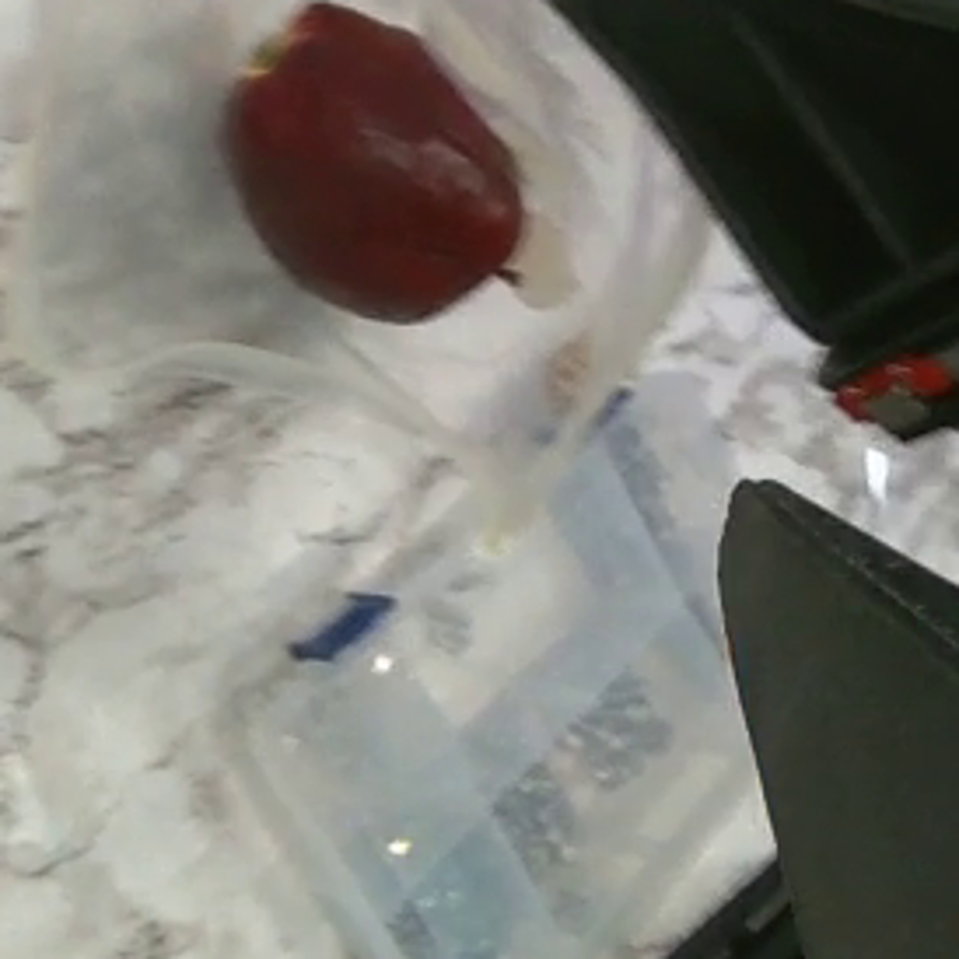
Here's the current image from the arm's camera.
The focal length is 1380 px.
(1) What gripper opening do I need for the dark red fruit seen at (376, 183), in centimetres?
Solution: ~8.2cm
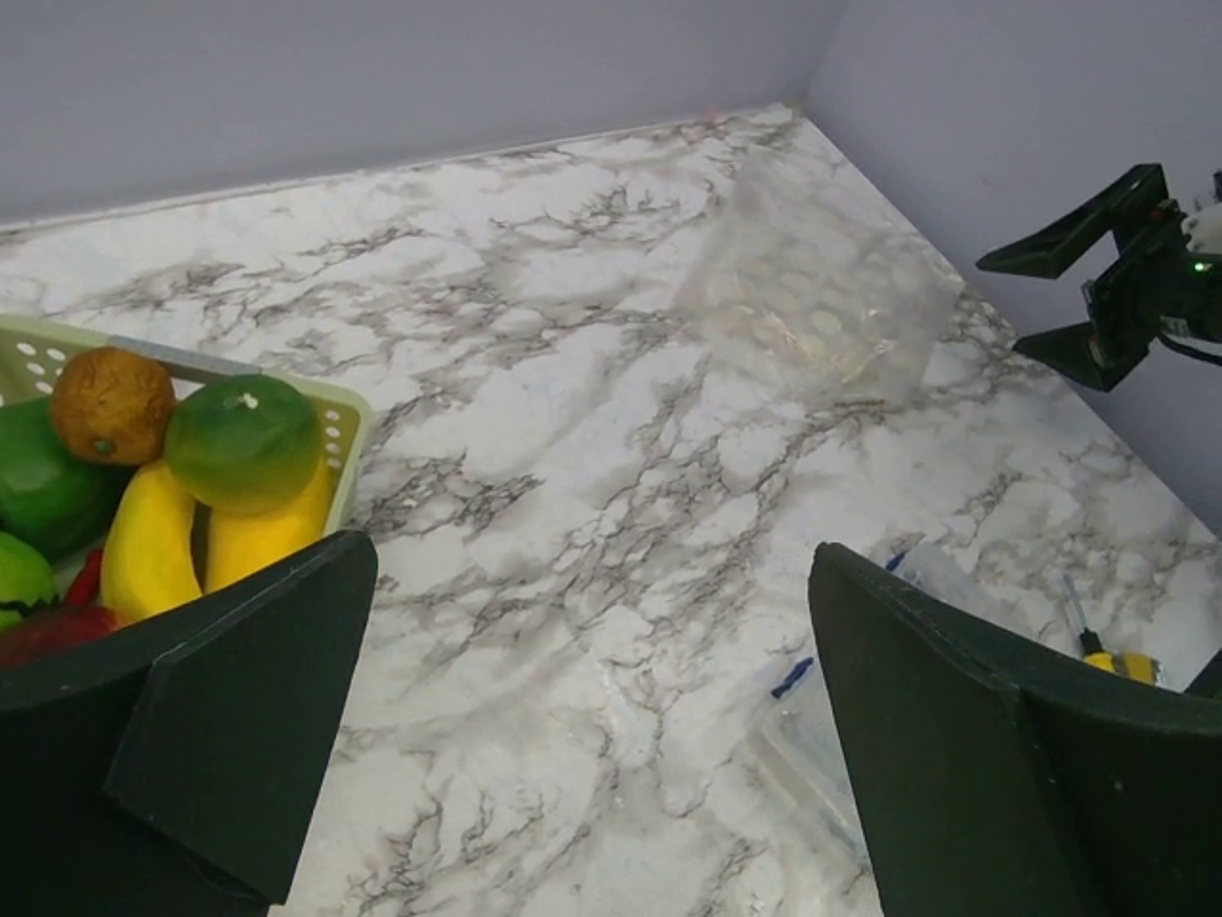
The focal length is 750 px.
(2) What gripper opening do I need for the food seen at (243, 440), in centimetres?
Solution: ~7.1cm
